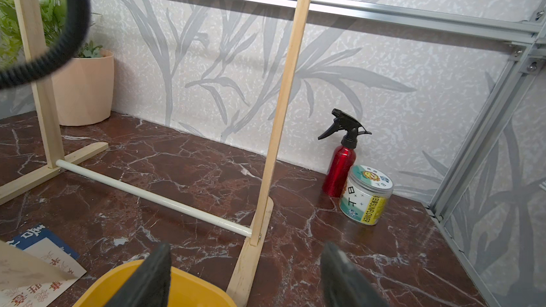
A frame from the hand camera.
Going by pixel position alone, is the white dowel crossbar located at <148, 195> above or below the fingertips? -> Above.
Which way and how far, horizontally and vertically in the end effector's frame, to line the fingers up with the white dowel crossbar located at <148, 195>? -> 177 mm left, 197 mm down.
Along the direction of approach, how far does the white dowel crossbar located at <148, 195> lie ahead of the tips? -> 240 mm.
